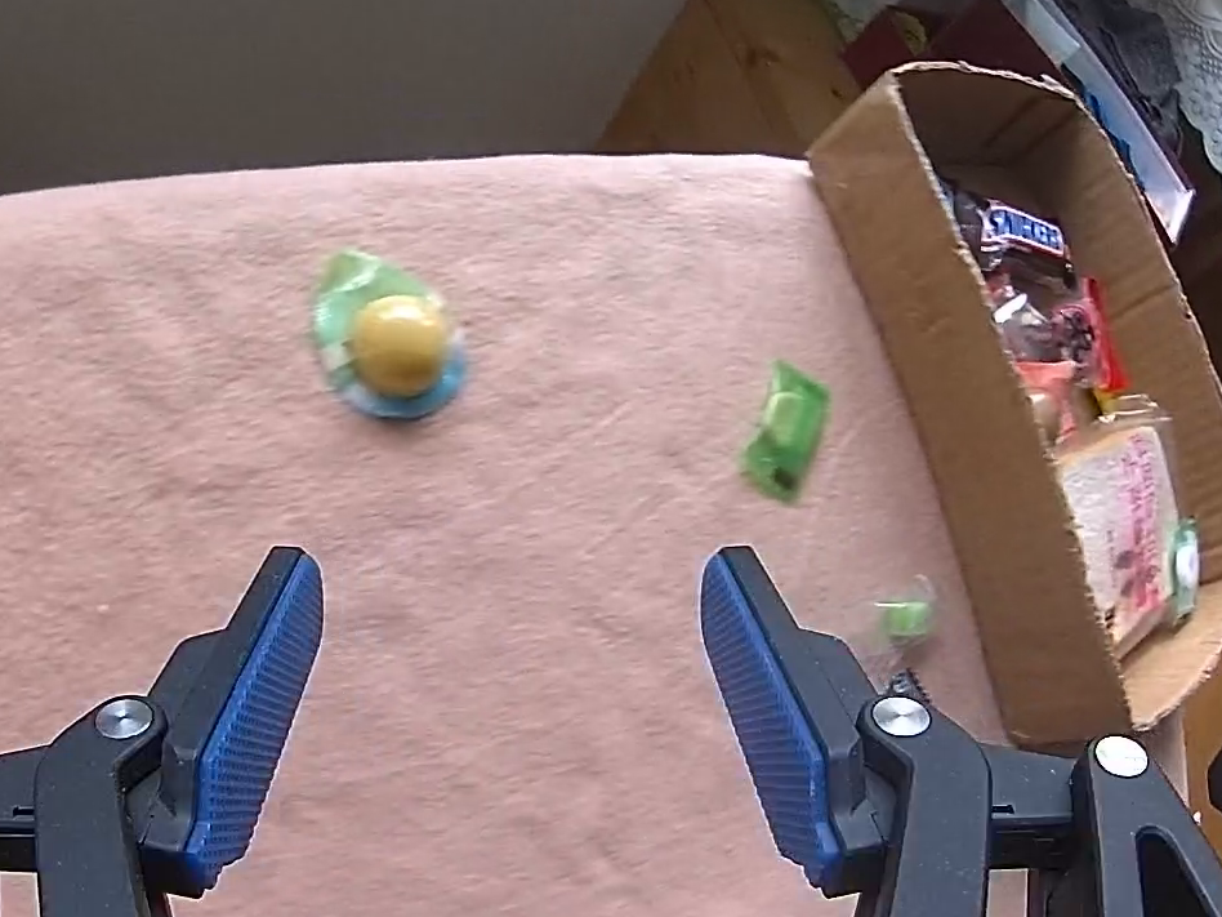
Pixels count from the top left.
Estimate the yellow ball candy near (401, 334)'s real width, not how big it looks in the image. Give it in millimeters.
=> ~27 mm
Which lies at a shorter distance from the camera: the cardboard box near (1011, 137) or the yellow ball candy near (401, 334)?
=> The yellow ball candy
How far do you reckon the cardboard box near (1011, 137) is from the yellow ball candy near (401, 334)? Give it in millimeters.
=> ~329 mm
